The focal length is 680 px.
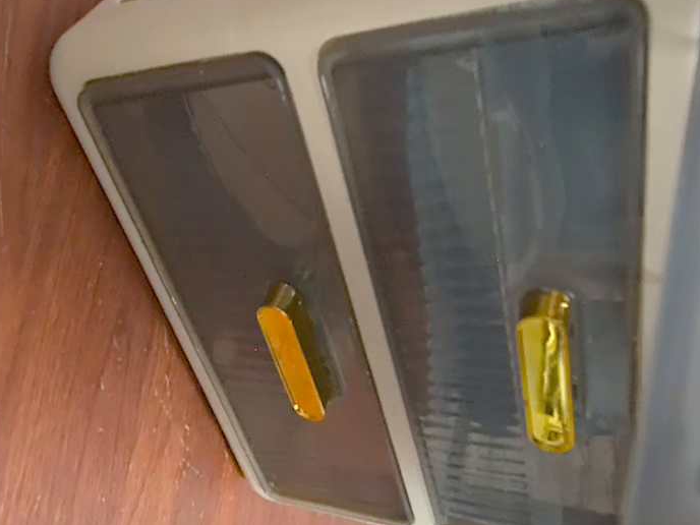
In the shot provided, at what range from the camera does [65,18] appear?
7.72 inches

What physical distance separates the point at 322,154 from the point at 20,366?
101mm

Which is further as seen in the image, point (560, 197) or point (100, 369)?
point (100, 369)

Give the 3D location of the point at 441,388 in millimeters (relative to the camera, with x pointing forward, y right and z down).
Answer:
(215, 25, 36)

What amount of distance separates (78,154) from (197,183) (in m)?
0.044

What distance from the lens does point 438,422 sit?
0.226 metres

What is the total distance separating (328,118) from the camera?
165 mm

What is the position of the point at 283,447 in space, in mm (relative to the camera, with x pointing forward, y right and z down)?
(269, -28, 68)

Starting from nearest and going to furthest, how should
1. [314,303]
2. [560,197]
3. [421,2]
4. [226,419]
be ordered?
[421,2]
[560,197]
[314,303]
[226,419]

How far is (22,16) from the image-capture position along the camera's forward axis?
18.1 cm

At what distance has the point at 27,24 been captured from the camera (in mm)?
183

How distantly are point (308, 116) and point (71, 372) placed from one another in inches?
4.18

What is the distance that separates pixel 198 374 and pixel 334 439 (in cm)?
5.6

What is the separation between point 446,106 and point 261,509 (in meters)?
0.223

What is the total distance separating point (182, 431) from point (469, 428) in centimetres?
10.8

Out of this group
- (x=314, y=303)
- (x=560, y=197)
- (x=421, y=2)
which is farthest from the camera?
(x=314, y=303)

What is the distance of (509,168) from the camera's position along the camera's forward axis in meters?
0.162

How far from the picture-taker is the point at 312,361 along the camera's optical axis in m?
0.219

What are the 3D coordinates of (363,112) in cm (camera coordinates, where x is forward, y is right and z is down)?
(16.2, 0.2, -3.3)

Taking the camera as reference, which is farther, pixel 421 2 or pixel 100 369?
pixel 100 369

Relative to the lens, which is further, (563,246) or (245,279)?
(245,279)

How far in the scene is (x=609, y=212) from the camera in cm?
16.2

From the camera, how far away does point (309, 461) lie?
10.55 inches
